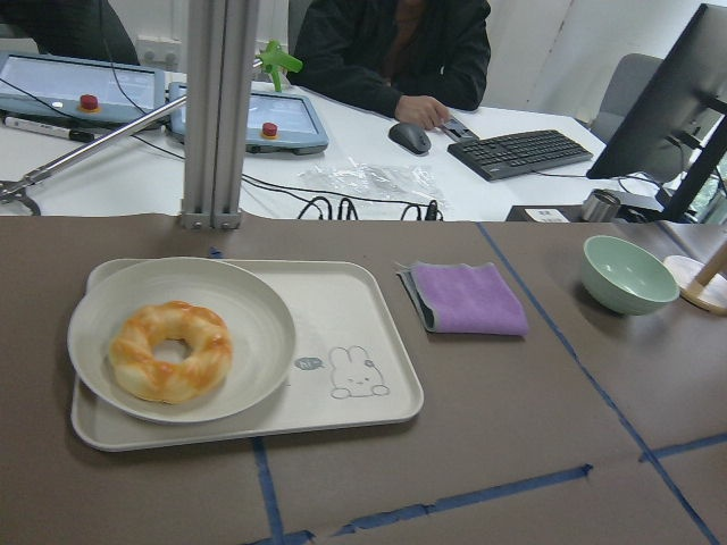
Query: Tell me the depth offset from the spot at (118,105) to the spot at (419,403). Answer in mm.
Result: -447
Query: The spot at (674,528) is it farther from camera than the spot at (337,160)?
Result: No
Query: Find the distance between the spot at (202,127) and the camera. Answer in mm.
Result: 549
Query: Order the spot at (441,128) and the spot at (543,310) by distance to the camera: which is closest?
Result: spot at (543,310)
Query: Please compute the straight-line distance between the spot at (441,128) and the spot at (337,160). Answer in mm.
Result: 382
